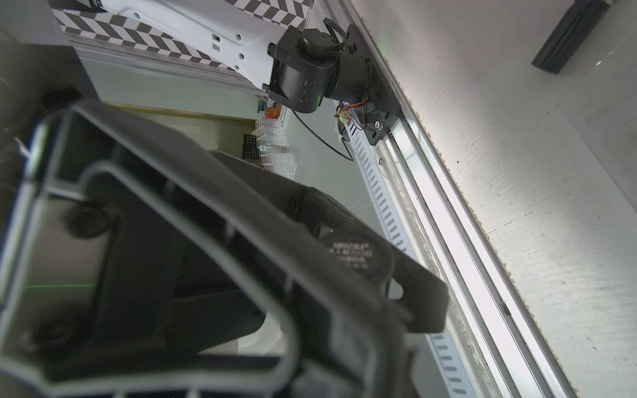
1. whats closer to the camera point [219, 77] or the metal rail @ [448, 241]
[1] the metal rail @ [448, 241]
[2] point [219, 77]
[1]
